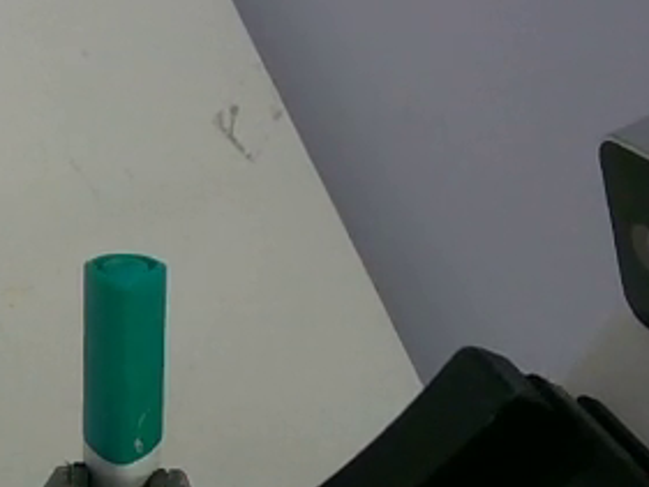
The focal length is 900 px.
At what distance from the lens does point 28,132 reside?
49.3cm

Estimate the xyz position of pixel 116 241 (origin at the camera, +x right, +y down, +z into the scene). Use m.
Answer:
(-0.120, -0.001, 0.513)

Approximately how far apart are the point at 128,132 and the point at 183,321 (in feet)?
0.419

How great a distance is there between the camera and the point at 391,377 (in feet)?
2.290

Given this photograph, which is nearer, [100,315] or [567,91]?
[100,315]

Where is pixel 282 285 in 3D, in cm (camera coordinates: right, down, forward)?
(-3.0, 3.0, 63.2)

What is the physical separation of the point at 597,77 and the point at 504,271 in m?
0.157

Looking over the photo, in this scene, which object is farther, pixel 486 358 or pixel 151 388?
pixel 486 358

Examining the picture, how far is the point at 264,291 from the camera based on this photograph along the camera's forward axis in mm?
609

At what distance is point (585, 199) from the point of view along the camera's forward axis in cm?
70.7

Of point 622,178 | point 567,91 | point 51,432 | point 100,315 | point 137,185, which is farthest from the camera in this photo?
point 567,91

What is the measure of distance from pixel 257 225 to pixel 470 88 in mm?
210

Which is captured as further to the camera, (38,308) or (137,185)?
(137,185)

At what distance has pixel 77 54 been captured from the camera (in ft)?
1.835

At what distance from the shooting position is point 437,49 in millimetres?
739

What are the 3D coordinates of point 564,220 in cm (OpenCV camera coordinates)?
(17.7, -1.5, 71.6)

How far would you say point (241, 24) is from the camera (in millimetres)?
749

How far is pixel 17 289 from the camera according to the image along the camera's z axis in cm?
43.7

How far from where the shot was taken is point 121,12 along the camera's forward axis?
24.28 inches

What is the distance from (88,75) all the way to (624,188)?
0.451m

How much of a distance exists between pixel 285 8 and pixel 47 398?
469mm

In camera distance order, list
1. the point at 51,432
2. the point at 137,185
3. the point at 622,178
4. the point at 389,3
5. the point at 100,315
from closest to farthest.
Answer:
the point at 100,315 < the point at 622,178 < the point at 51,432 < the point at 137,185 < the point at 389,3

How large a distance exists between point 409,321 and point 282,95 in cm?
22.3
